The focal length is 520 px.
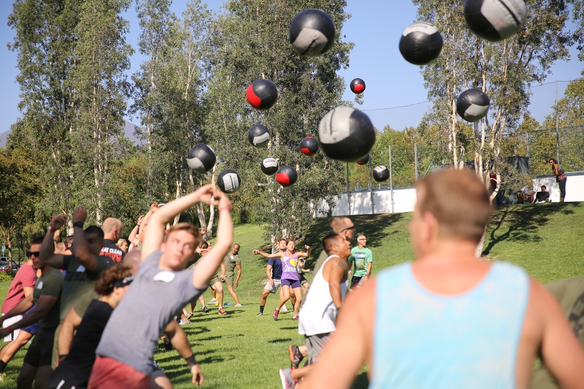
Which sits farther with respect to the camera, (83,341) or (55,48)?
(55,48)

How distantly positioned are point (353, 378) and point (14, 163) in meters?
45.4

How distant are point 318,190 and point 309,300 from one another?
68.8 feet

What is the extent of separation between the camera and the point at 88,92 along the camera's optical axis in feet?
108

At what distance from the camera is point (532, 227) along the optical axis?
24297 millimetres

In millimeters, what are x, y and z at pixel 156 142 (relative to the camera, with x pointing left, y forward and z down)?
(9457, 36625, -3677)

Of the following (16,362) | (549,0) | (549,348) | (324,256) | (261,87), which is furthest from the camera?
(549,0)

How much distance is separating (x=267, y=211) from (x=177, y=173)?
14.1 meters

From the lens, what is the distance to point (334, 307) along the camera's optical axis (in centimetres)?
592

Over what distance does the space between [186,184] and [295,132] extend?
1465 cm

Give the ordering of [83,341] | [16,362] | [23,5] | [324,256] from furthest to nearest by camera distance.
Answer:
[23,5]
[16,362]
[324,256]
[83,341]

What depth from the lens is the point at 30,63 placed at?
35.0 meters

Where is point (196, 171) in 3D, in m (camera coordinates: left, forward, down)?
(1.96, 10.76, -0.47)

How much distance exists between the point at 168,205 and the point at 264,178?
22.8 metres

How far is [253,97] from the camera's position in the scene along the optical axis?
1083 cm

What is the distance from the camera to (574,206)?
25.5 m

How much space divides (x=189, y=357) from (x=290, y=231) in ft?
73.9

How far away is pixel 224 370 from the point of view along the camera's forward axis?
832 centimetres

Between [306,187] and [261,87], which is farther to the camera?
[306,187]

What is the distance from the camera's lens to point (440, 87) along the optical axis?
25266 mm

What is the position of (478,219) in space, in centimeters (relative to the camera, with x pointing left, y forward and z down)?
(-60, 167, 8)

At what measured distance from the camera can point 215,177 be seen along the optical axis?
34.6 metres

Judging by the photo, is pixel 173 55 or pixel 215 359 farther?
pixel 173 55
